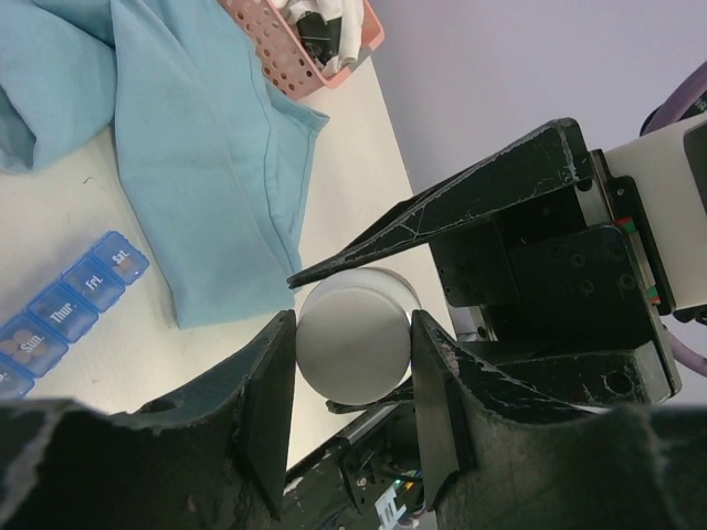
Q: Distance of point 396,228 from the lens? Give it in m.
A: It's 0.17 m away.
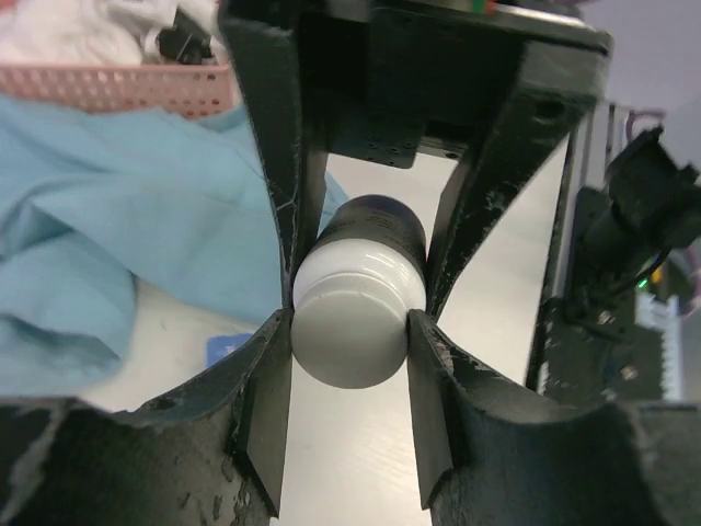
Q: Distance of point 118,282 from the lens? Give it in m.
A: It's 0.35 m away.
